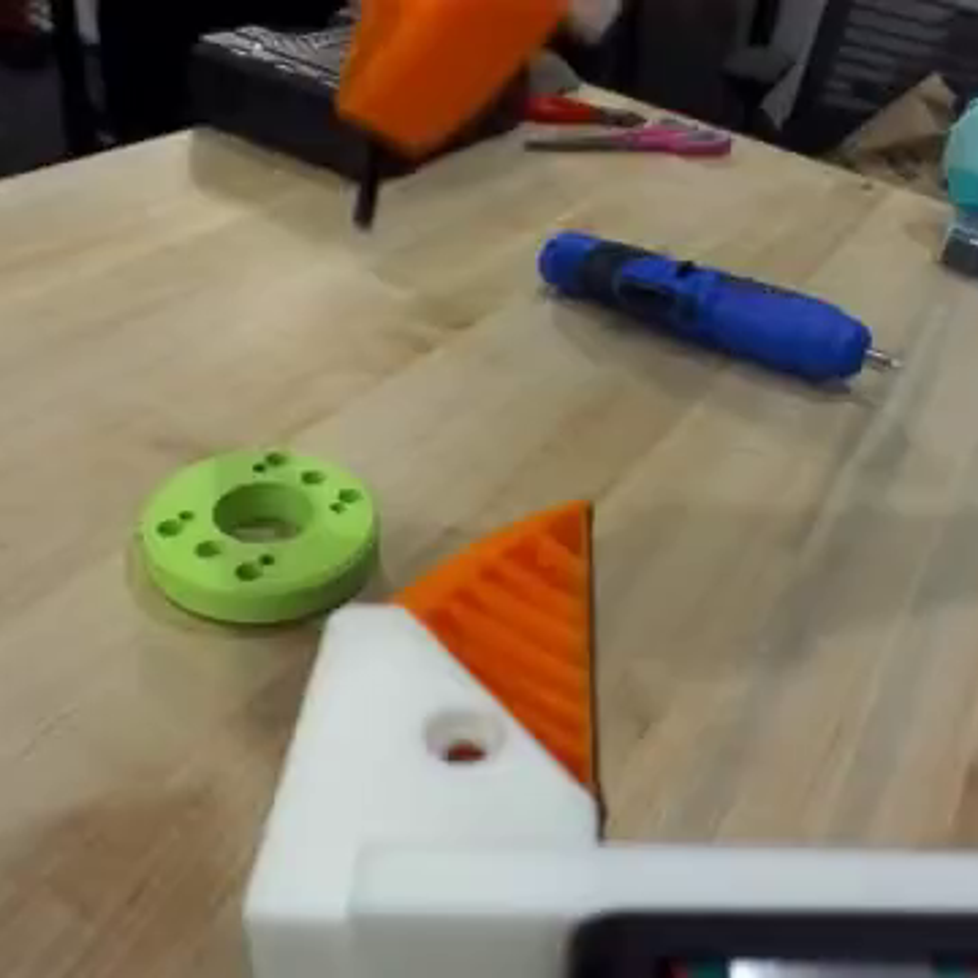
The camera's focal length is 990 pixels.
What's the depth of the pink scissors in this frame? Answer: approximately 0.881 meters
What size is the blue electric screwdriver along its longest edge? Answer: approximately 0.232 meters
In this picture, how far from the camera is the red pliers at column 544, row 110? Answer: approximately 0.880 meters
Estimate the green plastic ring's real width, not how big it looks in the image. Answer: approximately 0.086 meters
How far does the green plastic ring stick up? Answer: approximately 0.021 meters
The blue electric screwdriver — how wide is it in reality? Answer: approximately 0.041 meters
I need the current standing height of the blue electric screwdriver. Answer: approximately 0.040 meters
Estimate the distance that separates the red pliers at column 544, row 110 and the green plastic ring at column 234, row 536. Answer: approximately 0.607 meters
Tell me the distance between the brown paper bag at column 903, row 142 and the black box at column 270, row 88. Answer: approximately 1.106 meters
